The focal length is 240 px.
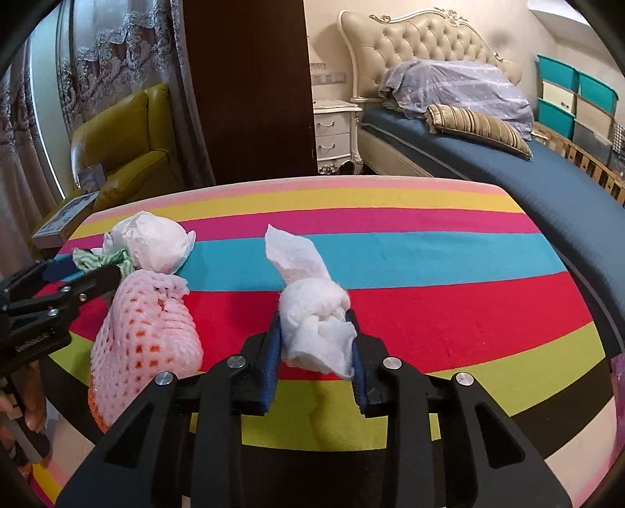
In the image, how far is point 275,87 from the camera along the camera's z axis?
17.53 inches

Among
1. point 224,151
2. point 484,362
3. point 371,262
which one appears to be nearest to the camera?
point 484,362

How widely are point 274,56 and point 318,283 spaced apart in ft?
1.793

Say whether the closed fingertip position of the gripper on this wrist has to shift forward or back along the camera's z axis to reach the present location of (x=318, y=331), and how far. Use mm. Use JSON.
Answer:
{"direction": "back", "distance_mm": 33}

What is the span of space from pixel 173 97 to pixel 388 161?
1.438 m

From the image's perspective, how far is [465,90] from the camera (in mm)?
1012

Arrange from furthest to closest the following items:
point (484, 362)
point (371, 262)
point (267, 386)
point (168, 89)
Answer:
point (168, 89)
point (371, 262)
point (484, 362)
point (267, 386)

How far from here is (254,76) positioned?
415 millimetres

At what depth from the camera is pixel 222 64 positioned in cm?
37.6

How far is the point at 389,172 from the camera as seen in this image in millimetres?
1349

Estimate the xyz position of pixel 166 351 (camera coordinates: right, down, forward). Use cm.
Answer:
(-7.6, 4.7, 10.0)

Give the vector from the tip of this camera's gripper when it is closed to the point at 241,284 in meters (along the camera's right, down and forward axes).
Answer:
(-0.060, -0.016, 0.058)

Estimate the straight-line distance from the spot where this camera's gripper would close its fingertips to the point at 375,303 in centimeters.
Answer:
5.6

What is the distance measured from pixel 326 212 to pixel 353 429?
20.2cm

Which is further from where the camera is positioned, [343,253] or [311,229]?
[311,229]

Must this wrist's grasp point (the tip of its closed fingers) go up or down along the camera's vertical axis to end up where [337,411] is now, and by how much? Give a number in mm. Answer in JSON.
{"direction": "down", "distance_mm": 48}

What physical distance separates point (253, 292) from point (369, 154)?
1611mm

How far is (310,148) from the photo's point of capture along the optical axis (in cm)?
56.8

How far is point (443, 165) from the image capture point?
88.8 cm

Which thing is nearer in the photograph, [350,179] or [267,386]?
[267,386]

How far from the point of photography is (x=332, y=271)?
0.190 meters

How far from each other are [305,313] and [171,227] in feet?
0.500

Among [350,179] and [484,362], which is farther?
[350,179]

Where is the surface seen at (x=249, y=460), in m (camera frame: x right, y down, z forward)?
(-0.036, 0.110, 0.093)

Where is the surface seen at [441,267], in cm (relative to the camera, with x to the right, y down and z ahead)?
(10.7, 0.7, 18.4)

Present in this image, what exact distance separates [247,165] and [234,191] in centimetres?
30.1

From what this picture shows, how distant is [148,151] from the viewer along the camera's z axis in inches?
40.66
